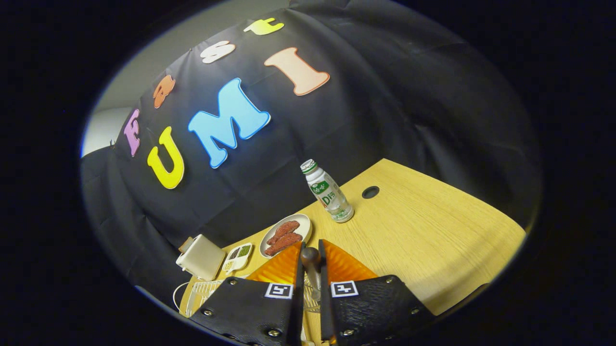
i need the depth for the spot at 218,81 The spot at 218,81 sits about 19.1 inches away.
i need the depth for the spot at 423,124 The spot at 423,124 sits about 19.6 inches away.
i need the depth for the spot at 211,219 The spot at 211,219 sits about 25.8 inches away.
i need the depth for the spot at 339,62 The spot at 339,62 sits about 18.7 inches away.
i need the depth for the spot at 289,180 The spot at 289,180 sits about 24.4 inches away.
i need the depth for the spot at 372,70 The spot at 372,70 sits about 18.5 inches away.
